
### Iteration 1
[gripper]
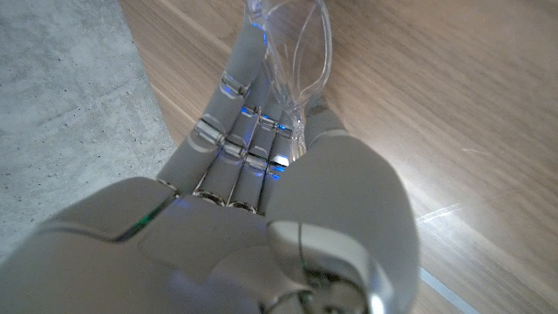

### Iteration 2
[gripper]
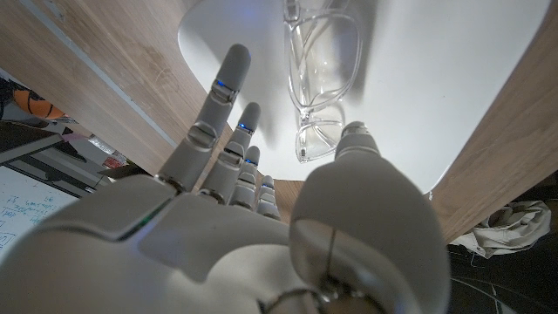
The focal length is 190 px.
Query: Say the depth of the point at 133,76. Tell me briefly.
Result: I'd say 23.5cm.
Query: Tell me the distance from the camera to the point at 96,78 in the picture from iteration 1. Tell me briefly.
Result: It's 29.5cm away.
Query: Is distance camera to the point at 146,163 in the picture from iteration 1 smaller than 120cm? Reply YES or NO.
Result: YES
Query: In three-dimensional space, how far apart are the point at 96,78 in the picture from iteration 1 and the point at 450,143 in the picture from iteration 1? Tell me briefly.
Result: 43.4cm
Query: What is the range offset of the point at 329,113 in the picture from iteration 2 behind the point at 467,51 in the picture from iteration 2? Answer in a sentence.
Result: The point at 329,113 in the picture from iteration 2 sits 6.2cm further back.
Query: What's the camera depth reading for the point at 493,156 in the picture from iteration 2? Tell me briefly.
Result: Maybe 16.5cm.
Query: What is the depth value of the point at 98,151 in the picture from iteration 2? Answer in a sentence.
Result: The point at 98,151 in the picture from iteration 2 sits about 146.3cm away.
